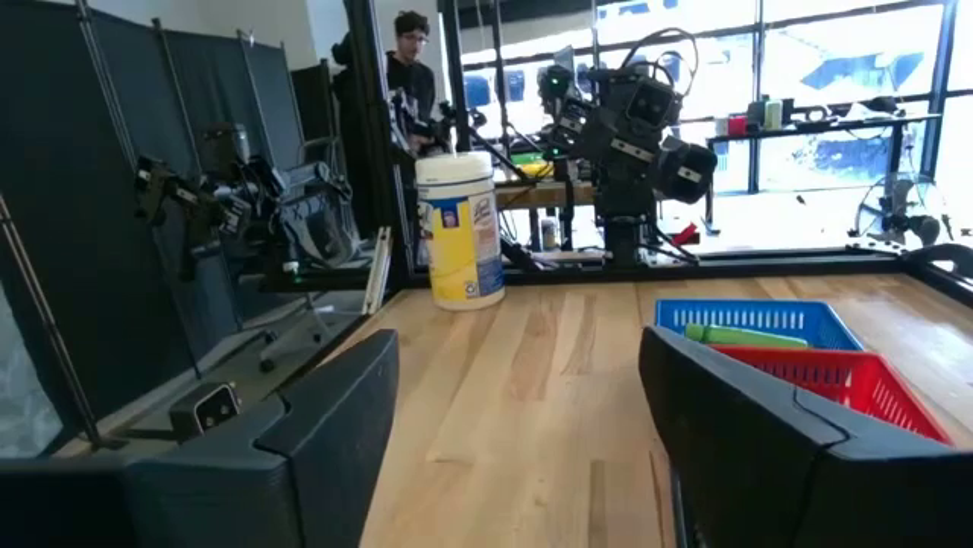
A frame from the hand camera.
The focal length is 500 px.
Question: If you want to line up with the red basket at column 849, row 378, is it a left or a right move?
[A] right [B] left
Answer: A

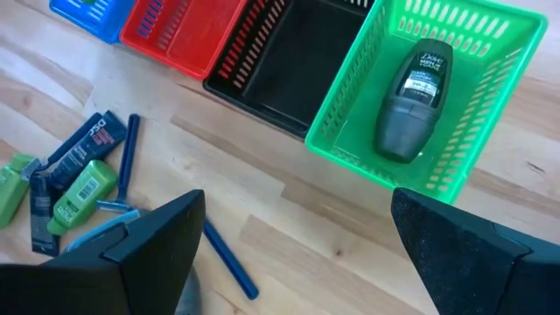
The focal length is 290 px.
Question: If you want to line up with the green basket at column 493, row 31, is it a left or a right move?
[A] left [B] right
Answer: B

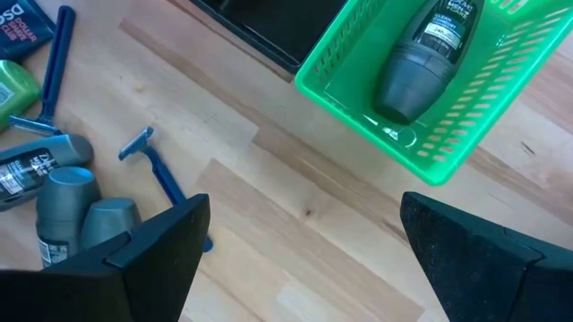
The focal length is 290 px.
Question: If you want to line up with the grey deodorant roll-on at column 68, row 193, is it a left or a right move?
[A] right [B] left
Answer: B

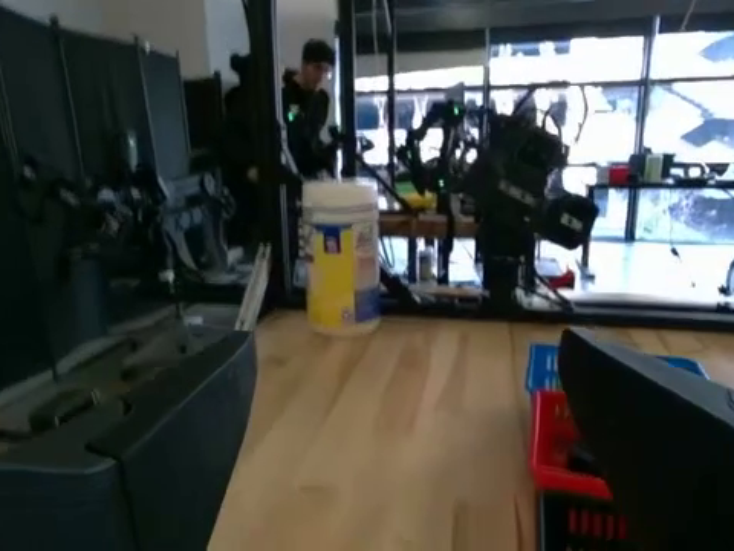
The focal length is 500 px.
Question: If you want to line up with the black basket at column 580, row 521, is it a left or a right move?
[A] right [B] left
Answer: A

